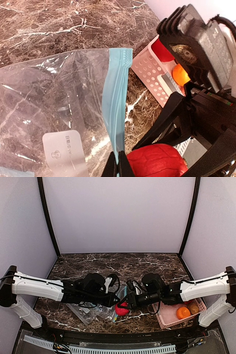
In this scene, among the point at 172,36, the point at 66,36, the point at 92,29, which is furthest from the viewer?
the point at 92,29

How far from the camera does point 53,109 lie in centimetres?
18.9

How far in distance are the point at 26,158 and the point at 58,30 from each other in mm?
249

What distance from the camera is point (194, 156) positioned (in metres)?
0.35

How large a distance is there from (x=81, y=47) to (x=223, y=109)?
0.26 m

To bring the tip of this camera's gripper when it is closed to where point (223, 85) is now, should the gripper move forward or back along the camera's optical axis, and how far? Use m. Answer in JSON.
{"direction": "back", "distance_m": 0.034}

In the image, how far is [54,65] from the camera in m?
0.21

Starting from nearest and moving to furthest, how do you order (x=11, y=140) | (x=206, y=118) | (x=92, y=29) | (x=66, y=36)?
1. (x=206, y=118)
2. (x=11, y=140)
3. (x=66, y=36)
4. (x=92, y=29)

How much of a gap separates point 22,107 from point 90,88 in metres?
0.13

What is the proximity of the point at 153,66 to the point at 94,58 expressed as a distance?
0.403 feet

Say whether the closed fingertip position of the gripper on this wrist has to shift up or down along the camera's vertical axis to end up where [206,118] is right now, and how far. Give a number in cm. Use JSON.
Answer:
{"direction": "up", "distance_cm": 2.6}

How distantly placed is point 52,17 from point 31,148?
0.27 m

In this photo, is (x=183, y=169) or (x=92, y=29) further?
(x=92, y=29)

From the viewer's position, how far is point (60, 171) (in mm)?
162

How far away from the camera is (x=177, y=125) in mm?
132

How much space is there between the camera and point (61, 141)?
18.0 centimetres

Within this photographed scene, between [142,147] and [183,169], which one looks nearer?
[183,169]

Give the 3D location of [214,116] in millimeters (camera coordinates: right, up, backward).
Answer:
(84, -24, -82)

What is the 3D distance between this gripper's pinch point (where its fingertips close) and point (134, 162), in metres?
0.02

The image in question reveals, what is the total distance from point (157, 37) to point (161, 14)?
0.36 metres

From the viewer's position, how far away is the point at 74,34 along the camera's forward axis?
0.25 metres

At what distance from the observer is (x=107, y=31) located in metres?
0.30

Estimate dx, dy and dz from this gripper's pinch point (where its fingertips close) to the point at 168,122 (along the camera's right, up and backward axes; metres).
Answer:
(0.053, 0.020, -0.026)

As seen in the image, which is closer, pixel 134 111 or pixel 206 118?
pixel 206 118

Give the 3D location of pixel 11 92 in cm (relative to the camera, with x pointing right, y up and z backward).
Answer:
(-16.7, -0.5, -15.8)

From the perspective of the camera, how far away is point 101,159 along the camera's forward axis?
203mm

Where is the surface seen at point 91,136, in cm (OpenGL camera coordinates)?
(-4.1, -8.3, -20.8)
